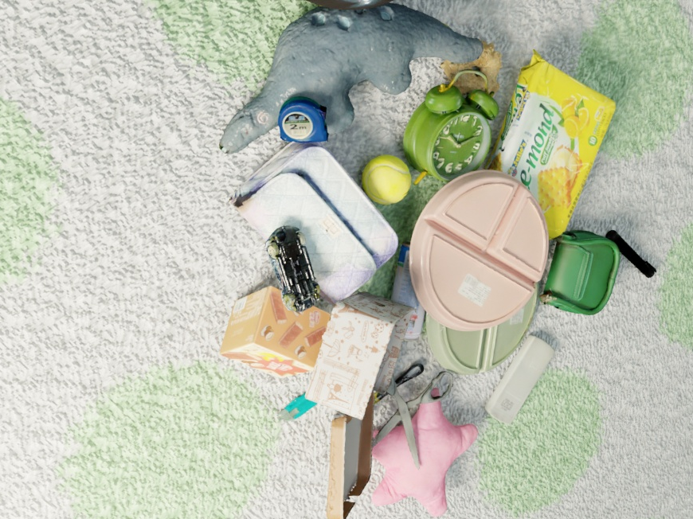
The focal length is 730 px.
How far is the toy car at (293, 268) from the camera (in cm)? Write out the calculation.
Opposite edges: (279, 227), (305, 310)
Physical span ≈ 10.5 cm
Span in pixels = √((305 - 279)² + (310 - 227)²) = 87 px
Depth = focal length · physical span / span in pixels = 730 · 10.5 / 87 = 88.1 cm
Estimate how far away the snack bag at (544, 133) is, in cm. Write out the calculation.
Opposite edges: (608, 97), (549, 236)
Physical span ≈ 22.2 cm
Span in pixels = √((608 - 549)² + (236 - 97)²) = 151 px
Depth = focal length · physical span / span in pixels = 730 · 22.2 / 151 = 107.3 cm
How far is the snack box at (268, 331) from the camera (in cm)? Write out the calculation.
Opposite edges: (229, 317), (320, 347)
Physical span ≈ 12.1 cm
Span in pixels = √((320 - 229)² + (347 - 317)²) = 96 px
Depth = focal length · physical span / span in pixels = 730 · 12.1 / 96 = 92.0 cm
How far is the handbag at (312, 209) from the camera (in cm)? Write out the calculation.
Opposite edges: (263, 165), (373, 275)
Physical span ≈ 19.7 cm
Span in pixels = √((373 - 263)² + (275 - 165)²) = 156 px
Depth = focal length · physical span / span in pixels = 730 · 19.7 / 156 = 92.2 cm
